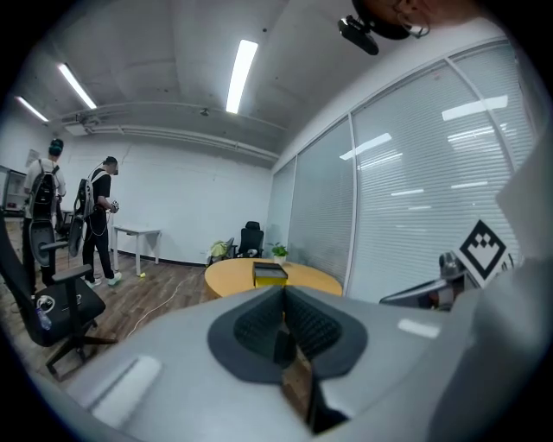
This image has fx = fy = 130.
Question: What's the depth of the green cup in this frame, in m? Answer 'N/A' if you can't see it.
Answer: N/A

